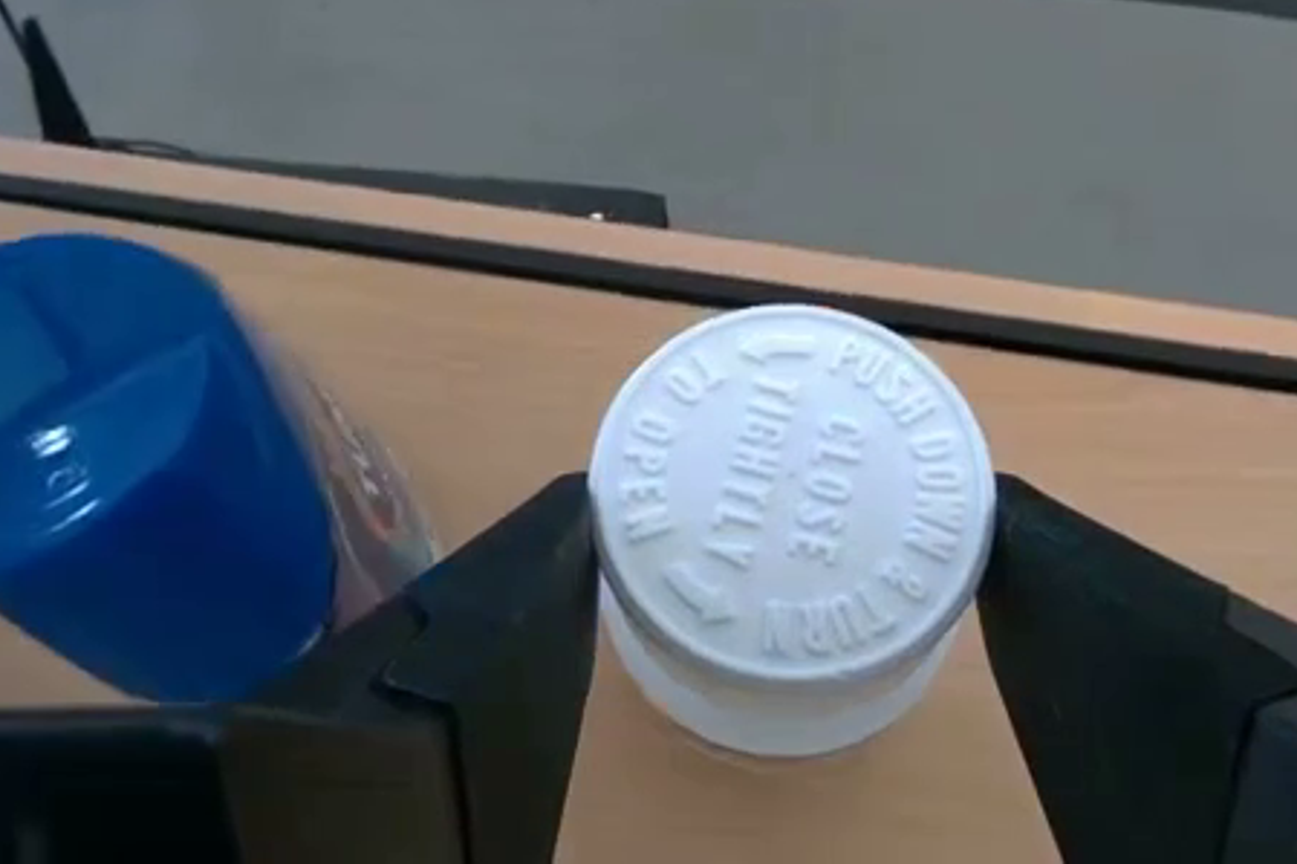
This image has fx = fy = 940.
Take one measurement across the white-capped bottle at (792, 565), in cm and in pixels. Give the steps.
Physical size ≈ 5.1 cm
Endpoints: (792, 307), (792, 755)
Apparent size = 755 - 307 = 448 px
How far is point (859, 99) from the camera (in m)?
1.346
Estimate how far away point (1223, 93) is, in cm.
136.0
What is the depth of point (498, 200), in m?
0.651
